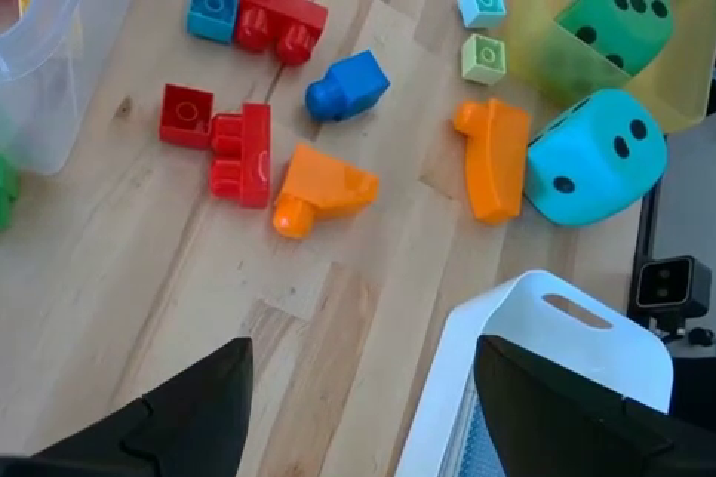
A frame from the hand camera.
**Question:** If a laser pointer's dot moved from the red block near (240, 153) to the teal die near (595, 156) on a screen displaying this picture, would it travel right or left?
**Answer:** right

**Question:** Reading the picture like a line of English text, which of the teal die near (595, 156) or the red block near (240, 153) would you reach first?
**Answer:** the red block

